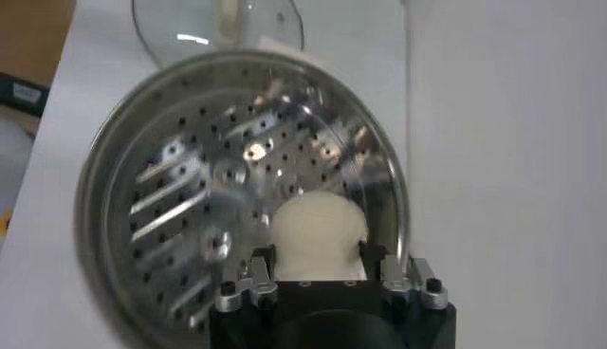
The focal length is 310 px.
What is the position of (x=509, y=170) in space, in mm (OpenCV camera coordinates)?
(296, -15, 450)

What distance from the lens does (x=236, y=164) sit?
0.343 metres

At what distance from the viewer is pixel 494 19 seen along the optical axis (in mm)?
514

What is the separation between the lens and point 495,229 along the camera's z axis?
0.454m

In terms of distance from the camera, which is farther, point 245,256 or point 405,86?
point 405,86

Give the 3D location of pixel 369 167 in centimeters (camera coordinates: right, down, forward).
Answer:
(7.3, -1.5, 36.1)

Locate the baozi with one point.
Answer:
(318, 229)

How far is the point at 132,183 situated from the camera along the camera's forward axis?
30.1cm

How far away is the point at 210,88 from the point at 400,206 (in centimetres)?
23.7

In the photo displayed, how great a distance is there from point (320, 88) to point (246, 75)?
79 mm

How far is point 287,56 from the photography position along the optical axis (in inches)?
12.40

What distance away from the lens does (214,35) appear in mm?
528

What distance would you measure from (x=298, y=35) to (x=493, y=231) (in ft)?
1.558

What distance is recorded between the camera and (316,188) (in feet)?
1.212

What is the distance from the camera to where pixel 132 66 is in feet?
1.532

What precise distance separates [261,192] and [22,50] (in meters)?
1.186

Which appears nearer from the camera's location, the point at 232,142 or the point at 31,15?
the point at 232,142

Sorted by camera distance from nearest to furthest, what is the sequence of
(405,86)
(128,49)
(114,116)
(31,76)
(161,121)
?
1. (114,116)
2. (161,121)
3. (128,49)
4. (405,86)
5. (31,76)
